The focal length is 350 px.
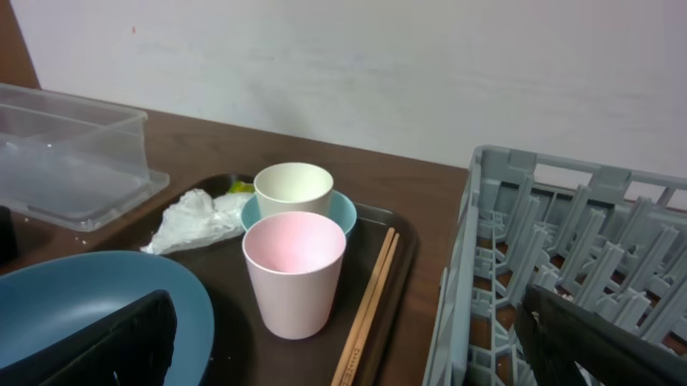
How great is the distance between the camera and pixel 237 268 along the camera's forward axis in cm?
35.0

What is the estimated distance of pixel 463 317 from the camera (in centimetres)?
18.3

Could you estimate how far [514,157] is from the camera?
414mm

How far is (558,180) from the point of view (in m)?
0.541

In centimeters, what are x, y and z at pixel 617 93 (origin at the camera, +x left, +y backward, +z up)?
(-38.7, -48.0, 13.6)

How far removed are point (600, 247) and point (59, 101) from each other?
0.716 m

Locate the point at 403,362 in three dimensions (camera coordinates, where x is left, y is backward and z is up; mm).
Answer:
(-49, -272, -135)

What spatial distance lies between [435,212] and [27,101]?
606 millimetres

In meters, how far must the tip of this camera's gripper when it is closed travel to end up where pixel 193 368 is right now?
0.185

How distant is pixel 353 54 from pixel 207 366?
51.1 centimetres

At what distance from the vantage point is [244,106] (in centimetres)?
70.0

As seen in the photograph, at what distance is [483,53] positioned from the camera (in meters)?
0.516

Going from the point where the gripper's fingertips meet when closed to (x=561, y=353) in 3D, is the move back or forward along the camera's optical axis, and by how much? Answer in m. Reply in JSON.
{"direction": "back", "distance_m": 0.017}

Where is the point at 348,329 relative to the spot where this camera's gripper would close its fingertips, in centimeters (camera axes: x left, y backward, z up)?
(-0.7, -19.8, -8.2)

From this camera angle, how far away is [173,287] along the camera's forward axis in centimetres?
27.4

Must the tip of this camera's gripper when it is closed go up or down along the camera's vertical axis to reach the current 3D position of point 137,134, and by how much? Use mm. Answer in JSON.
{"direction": "up", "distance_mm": 106}

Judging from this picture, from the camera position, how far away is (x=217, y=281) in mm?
334

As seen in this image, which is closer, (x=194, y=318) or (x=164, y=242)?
(x=194, y=318)

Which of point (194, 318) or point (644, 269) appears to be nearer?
point (194, 318)

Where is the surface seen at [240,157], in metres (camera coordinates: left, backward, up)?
(0.168, -0.589, 0.058)

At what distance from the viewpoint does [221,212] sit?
15.26 inches

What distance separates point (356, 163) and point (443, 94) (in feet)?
0.587

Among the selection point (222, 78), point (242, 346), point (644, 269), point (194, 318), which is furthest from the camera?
point (222, 78)

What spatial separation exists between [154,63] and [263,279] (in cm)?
68.5

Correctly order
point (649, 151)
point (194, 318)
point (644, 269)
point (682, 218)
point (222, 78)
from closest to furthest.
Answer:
point (194, 318)
point (644, 269)
point (682, 218)
point (649, 151)
point (222, 78)

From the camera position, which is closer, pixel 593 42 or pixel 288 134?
pixel 593 42

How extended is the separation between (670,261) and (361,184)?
0.365 m
